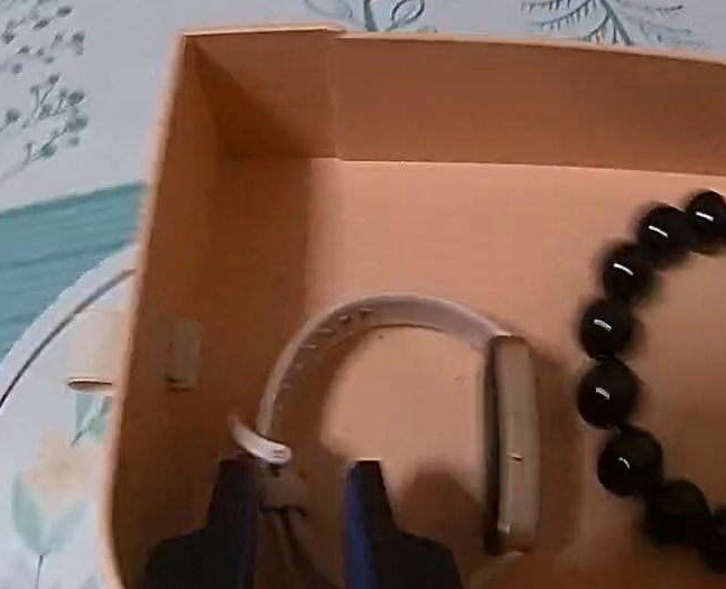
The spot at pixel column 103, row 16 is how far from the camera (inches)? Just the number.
8.3
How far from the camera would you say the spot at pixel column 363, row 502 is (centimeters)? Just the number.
10.6
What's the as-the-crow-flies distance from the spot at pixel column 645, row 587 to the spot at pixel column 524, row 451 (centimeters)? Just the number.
4.5
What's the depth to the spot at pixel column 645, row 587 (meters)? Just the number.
0.131
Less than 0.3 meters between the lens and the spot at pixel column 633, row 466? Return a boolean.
true
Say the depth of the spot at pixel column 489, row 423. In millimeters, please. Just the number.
139
